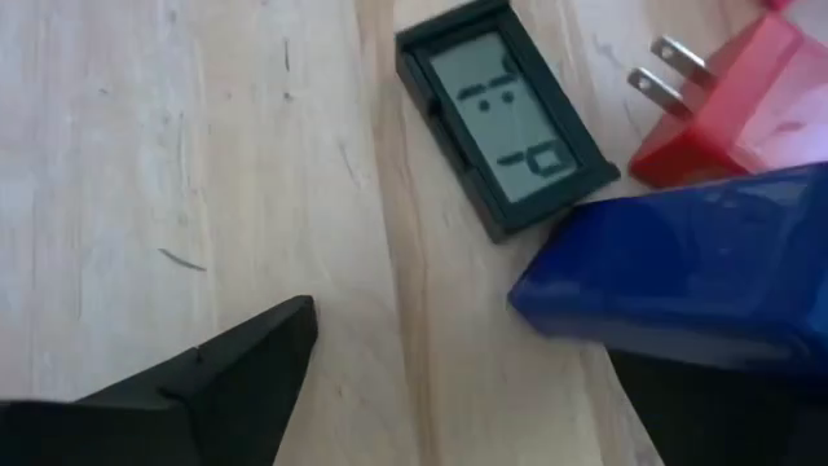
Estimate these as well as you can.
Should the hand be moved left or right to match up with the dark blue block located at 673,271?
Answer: right
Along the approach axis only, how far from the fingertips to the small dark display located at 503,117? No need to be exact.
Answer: 2 cm
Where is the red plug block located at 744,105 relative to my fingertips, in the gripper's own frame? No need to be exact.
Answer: right 7 cm, up 5 cm and forward 1 cm
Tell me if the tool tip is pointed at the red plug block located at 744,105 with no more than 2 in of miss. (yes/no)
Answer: no
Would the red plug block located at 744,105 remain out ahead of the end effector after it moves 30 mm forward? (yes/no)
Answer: no
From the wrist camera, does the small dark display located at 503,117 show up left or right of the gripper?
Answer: right
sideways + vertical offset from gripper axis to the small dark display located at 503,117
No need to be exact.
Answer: right 1 cm and up 5 cm
